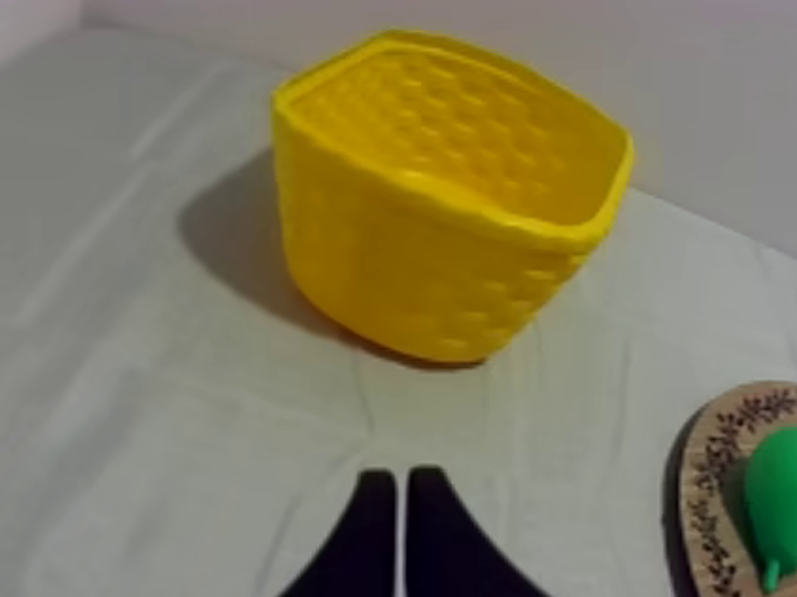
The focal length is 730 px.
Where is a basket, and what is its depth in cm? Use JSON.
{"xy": [454, 169], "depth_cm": 55.7}
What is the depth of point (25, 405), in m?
0.331
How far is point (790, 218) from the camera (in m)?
0.666
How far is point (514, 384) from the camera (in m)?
0.439
